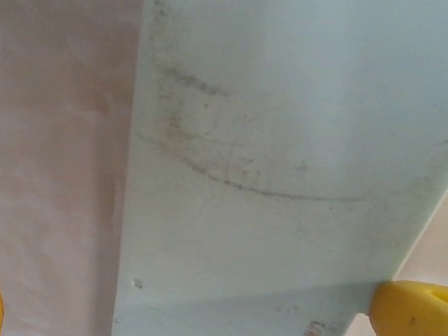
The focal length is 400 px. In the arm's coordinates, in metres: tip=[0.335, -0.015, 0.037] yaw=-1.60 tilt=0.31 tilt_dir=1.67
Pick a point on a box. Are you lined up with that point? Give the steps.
Box: at (308, 100)
Where the gripper would land: (216, 250)
Error right in the image ≈ 0.019 m
Error up in the image ≈ 0.044 m
Image right, in the arm's axes = (cos(yaw), sin(yaw)) = (cos(-1.60), sin(-1.60)) = (-0.029, -1.000)
Image up, in the arm's axes = (-sin(yaw), cos(yaw)) = (1.000, -0.029)
Move = error right × image right + error up × image up = 0.019 × (-0.029, -1.000) + 0.044 × (1.000, -0.029) = (0.043, -0.020) m
New position = tip + move = (0.335, -0.015) + (0.043, -0.020) = (0.378, -0.035) m
Length of the move = √(0.043² + (-0.020)²) = 0.047 m
Lined up (within 0.02 m)? 0.047 ≥ 0.02, so no
